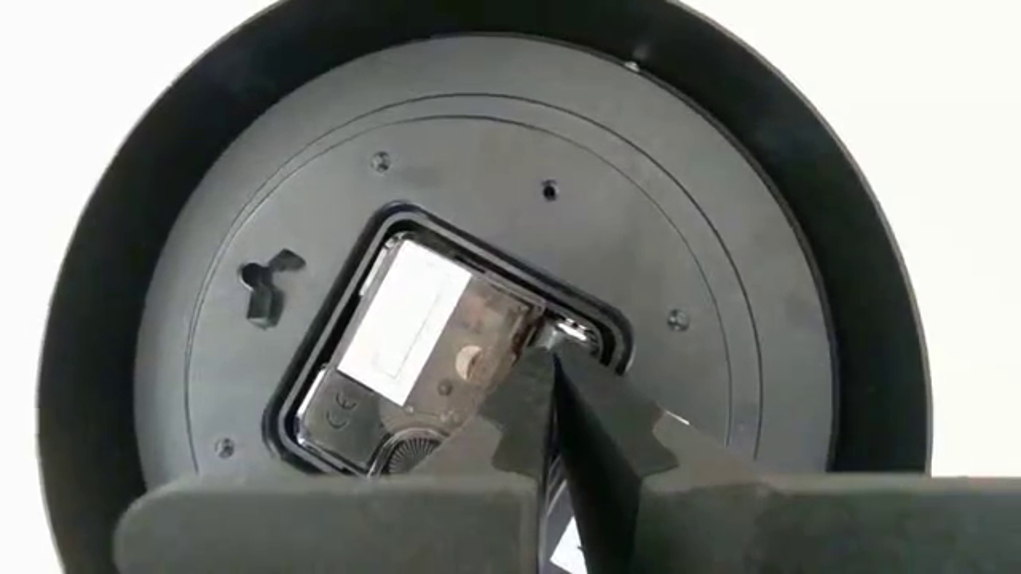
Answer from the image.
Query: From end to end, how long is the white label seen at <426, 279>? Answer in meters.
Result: ~0.035 meters
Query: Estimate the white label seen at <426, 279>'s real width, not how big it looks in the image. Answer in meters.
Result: ~0.019 meters
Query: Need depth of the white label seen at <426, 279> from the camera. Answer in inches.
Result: ~4.8 inches
